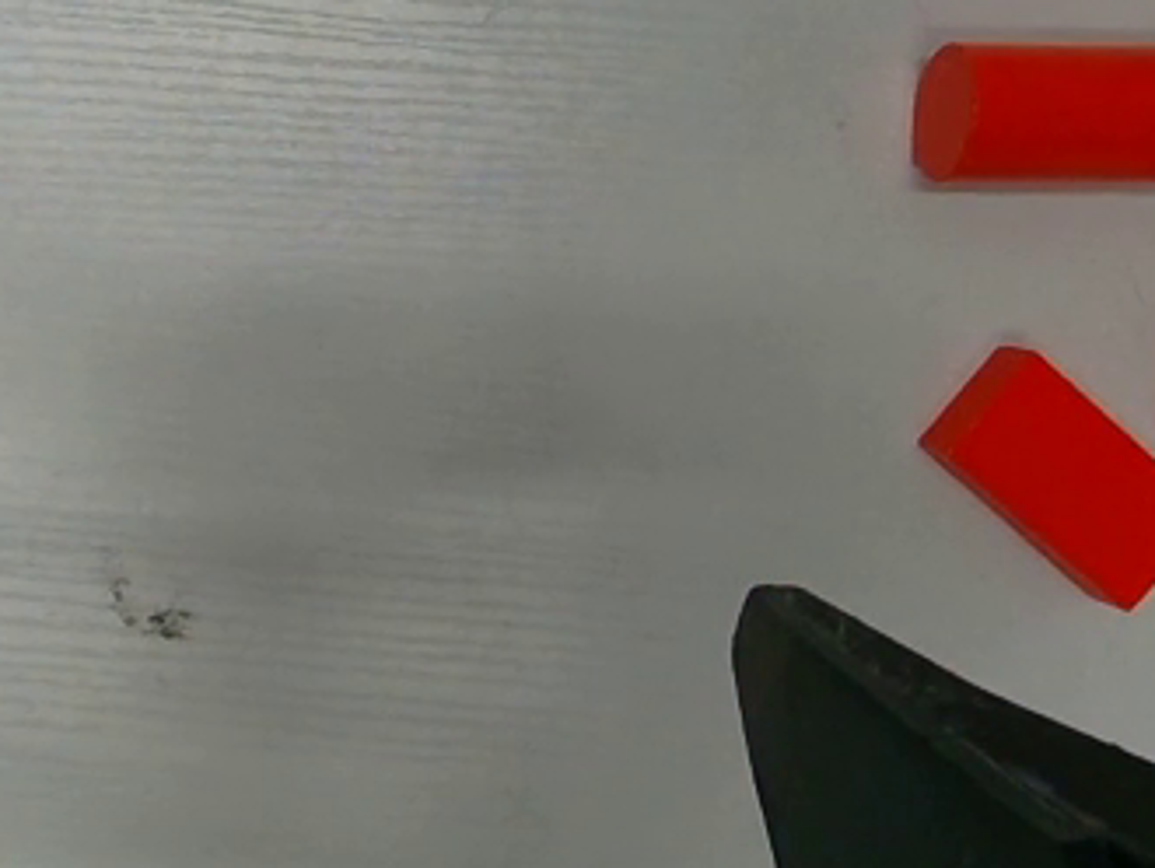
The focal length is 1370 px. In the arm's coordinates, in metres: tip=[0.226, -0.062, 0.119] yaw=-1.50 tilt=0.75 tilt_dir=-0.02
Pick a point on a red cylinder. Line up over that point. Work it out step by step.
Red cylinder: pixel (1079, 113)
Going straight down, the gripper lands at: (310, 467)
Offset right in the image ≈ 0.131 m
Offset up in the image ≈ 0.064 m
Image right, in the arm's axes = (cos(yaw), sin(yaw)) = (cos(-1.50), sin(-1.50)) = (0.071, -0.997)
Image up, in the arm's axes = (-sin(yaw), cos(yaw)) = (0.997, 0.071)
Move = offset right × image right + offset up × image up = 0.131 × (0.071, -0.997) + 0.064 × (0.997, 0.071) = (0.073, -0.126) m
Goal = tip + move = (0.226, -0.062) + (0.073, -0.126) = (0.299, -0.188) m
Length of the move = √(0.073² + (-0.126)²) = 0.146 m
Already lined up (within 0.02 m)? 0.146 ≥ 0.02, so no
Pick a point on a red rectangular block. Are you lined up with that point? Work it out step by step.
Red rectangular block: pixel (1065, 474)
Going straight down, the gripper lands at: (310, 467)
Offset right in the image ≈ 0.140 m
Offset up in the image ≈ 0.000 m
Image right, in the arm's axes = (cos(yaw), sin(yaw)) = (cos(-1.50), sin(-1.50)) = (0.071, -0.997)
Image up, in the arm's axes = (-sin(yaw), cos(yaw)) = (0.997, 0.071)
Move = offset right × image right + offset up × image up = 0.140 × (0.071, -0.997) + 0.000 × (0.997, 0.071) = (0.010, -0.140) m
Goal = tip + move = (0.226, -0.062) + (0.010, -0.140) = (0.236, -0.202) m
Length of the move = √(0.010² + (-0.140)²) = 0.140 m
Lined up (within 0.02 m)? 0.140 ≥ 0.02, so no
